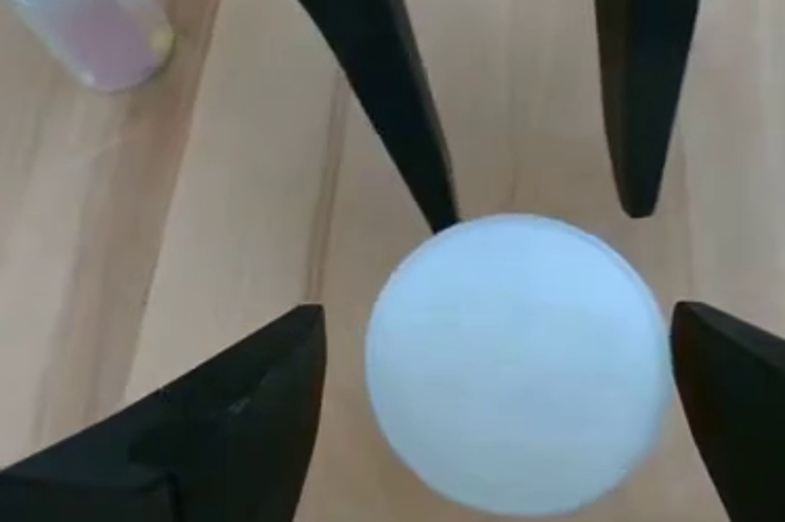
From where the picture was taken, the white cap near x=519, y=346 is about 9.7 cm away.
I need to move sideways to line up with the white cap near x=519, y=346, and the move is 0.2 cm to the right.
